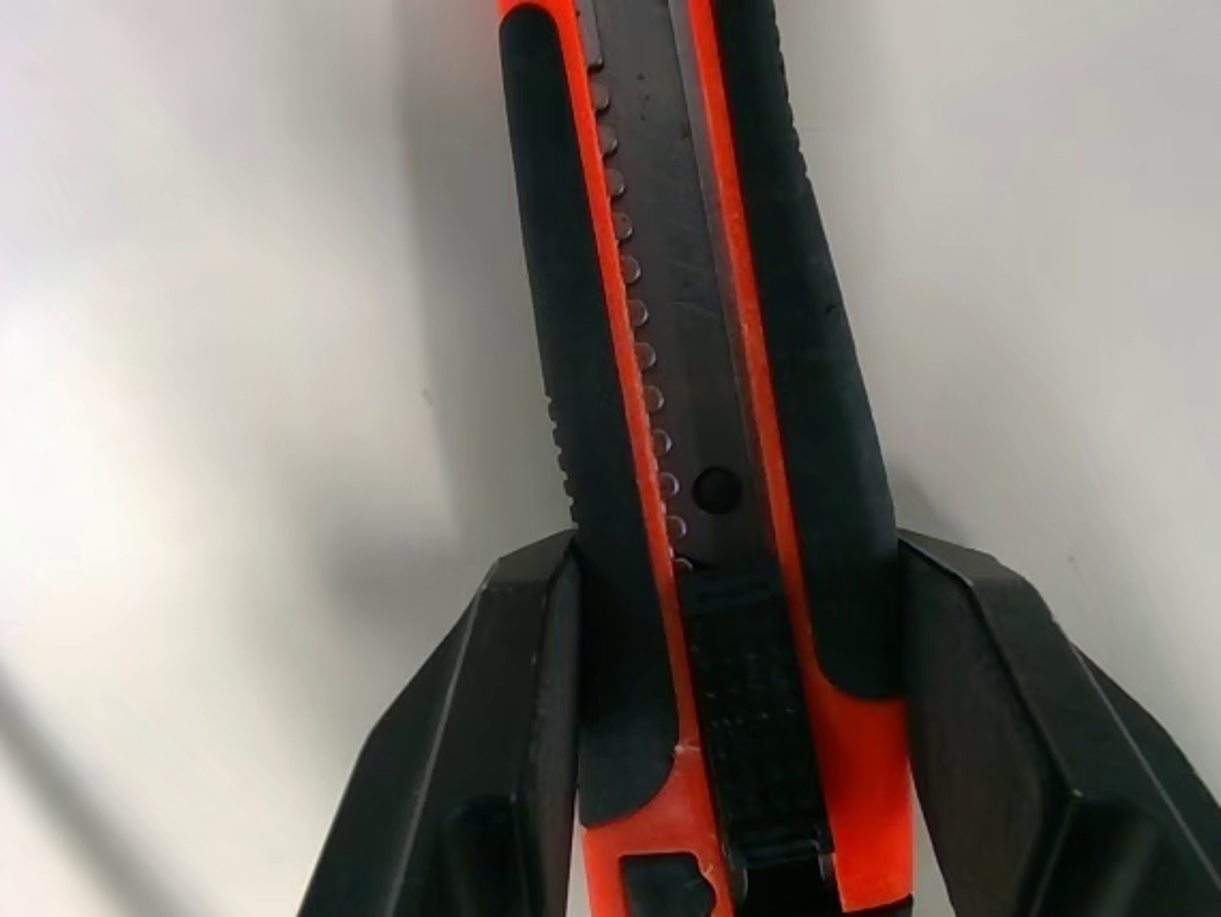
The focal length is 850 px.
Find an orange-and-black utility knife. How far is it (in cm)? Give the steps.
Position in the image: (744, 787)
Edges: (572, 510), (885, 477)
Apparent size = √((885 − 572)² + (510 − 477)²) = 315 px
Actual size ≈ 3.3 cm
Depth = focal length × actual size / apparent size = 850 × 3.3 / 315 = 8.9 cm
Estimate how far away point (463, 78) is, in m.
0.094
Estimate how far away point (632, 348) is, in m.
0.089
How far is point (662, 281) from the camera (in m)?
0.089
